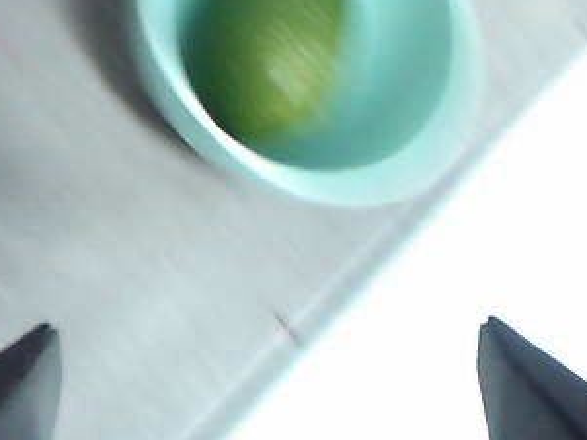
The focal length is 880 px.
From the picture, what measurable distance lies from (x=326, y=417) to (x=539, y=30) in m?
0.208

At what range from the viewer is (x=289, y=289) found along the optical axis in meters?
0.322

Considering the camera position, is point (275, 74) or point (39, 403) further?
point (275, 74)

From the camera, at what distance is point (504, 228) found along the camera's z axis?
1.240ft

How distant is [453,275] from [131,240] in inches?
5.32

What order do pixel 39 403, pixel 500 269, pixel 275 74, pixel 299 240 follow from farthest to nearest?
pixel 500 269 > pixel 299 240 > pixel 275 74 > pixel 39 403

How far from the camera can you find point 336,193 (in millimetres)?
288

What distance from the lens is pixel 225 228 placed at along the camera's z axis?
314 millimetres

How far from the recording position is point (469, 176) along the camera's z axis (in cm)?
37.3

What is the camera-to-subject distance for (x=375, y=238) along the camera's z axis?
34.4 cm

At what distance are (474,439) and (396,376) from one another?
1.65 inches

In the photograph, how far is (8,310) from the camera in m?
0.273

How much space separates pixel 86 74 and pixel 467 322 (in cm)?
17.7

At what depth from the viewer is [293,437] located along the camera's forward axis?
0.314 m

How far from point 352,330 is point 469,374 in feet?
0.182

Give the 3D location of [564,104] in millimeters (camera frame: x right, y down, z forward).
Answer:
(125, -54, 409)

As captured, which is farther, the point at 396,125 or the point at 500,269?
the point at 500,269

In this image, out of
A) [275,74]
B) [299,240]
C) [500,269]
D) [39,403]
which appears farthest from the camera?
[500,269]

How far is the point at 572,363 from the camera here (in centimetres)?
38.3

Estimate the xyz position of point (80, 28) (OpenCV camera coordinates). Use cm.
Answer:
(-7.3, -6.6, 29.9)

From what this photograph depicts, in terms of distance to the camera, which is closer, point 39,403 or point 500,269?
point 39,403

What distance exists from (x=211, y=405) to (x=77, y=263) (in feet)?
0.214

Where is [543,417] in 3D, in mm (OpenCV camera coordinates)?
(27, 21, 100)
